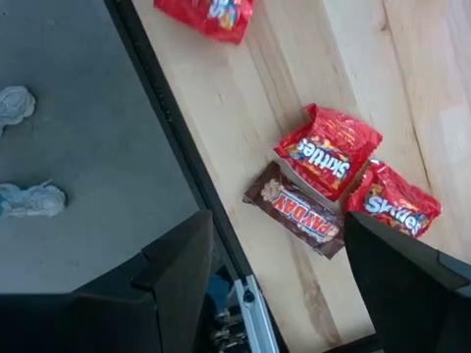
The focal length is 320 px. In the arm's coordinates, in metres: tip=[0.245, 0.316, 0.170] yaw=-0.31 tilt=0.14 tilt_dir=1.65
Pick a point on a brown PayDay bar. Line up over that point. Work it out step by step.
Brown PayDay bar: pixel (294, 208)
Where the gripper would land: (280, 153)
Error right in the picture ≈ 0.012 m
Error up in the picture ≈ -0.044 m
Picture right, in the arm's axes = (cos(yaw), sin(yaw)) = (cos(-0.31), sin(-0.31)) = (0.952, -0.305)
Picture up, in the arm's axes = (-sin(yaw), cos(yaw)) = (0.305, 0.952)
Move = error right * picture right + error up * picture up = 0.012 * (0.952, -0.305) + (-0.044) * (0.305, 0.952) = (-0.002, -0.046) m
New position = tip + move = (0.245, 0.316) + (-0.002, -0.046) = (0.243, 0.270) m
Length of the move = sqrt((-0.002)^2 + (-0.046)^2) = 0.046 m
Lined up before moving (within 0.02 m)? 0.046 >= 0.02, so no
